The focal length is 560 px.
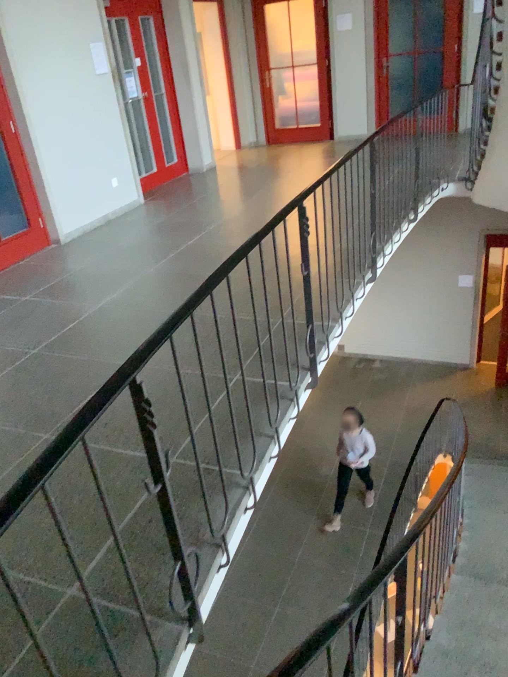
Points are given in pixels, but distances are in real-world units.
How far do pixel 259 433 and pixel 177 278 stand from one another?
202 cm

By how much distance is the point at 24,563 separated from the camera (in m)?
1.94

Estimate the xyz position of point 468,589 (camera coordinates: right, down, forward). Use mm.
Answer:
(1328, 1594, 3461)

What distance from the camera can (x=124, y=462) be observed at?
2.42m

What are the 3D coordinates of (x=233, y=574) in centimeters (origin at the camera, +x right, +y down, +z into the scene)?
(-8, 93, 214)

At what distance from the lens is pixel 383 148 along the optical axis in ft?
12.9

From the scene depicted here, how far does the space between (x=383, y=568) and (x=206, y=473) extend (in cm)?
78

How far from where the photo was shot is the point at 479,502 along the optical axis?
16.2ft

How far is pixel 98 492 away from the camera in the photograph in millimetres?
2209

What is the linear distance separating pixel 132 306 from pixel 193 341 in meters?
2.17

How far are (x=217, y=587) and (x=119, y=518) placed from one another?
1.45 feet

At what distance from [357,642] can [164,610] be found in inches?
23.6

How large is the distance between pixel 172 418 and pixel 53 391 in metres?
0.87

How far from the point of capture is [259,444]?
2.47 metres

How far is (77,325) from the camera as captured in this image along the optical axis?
3729 millimetres

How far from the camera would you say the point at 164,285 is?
13.6ft

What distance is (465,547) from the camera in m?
4.13

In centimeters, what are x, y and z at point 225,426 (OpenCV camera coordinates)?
(-13, 43, 255)
